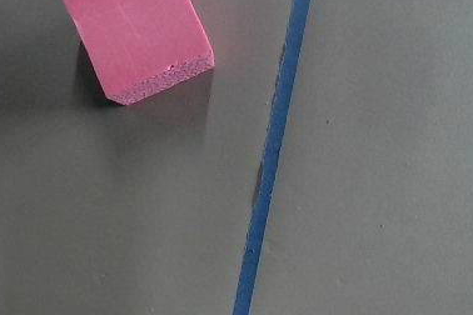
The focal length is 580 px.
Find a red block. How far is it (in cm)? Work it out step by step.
Location: (132, 10)
Opposite edges: (86, 48), (189, 2)
Apparent size = sqrt((189 - 86)^2 + (48 - 2)^2) = 113 px
True size ≈ 5.7 cm
Depth = focal length * true size / apparent size = 580 * 5.7 / 113 = 29.3 cm
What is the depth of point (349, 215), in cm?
35.5
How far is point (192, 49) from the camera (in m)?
0.29
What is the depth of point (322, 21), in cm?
34.7
